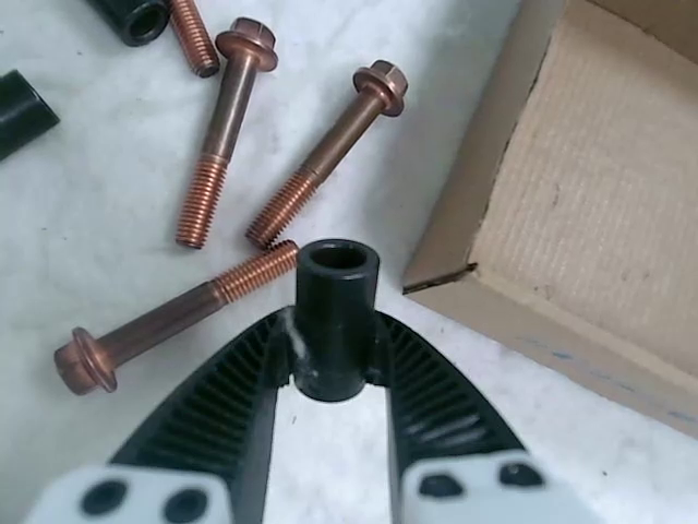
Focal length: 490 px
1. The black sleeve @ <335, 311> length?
1.7 in
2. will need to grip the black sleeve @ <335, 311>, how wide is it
0.8 in
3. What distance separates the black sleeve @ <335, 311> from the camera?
4.7 in
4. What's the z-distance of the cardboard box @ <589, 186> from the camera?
8.5 in
